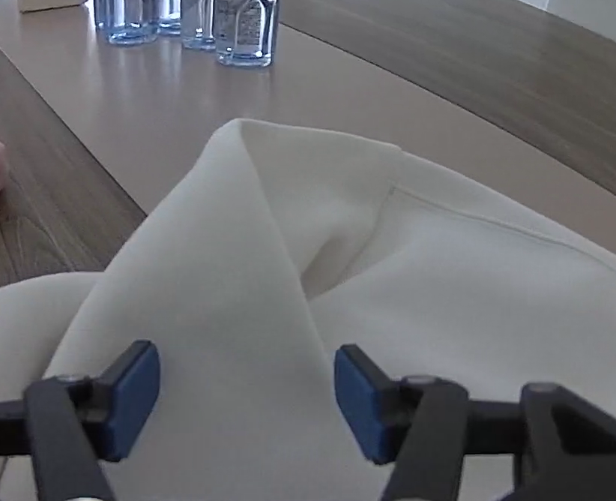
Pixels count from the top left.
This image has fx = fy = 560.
depth of point (115, 42)
Roughly is fine. Say it as you would aloud.
Fifty-four centimetres.
I want to know how far point (373, 106) is from the camera. Roughly is fine. Say it as you would aloud.
Forty-nine centimetres.
What is the true 3D distance from point (373, 106) to point (611, 47)? Roughly is fine. Say it as you would aloud.
Sixty-five centimetres.
How far off is point (611, 47) from whoever took this picture? Roughly is fine. Say it as you would aloud.
Eighty-five centimetres.
How far away does point (448, 0) sit from the point where this was shot? Roughly is fine. Say it as you would aloud.
Eighty-nine centimetres.
Point (447, 157) or point (457, 112), which one's closer?
Point (447, 157).
Estimate the distance from the camera to point (218, 49). Roughly is fine. Say it as you would aloud.
Fifty-one centimetres.
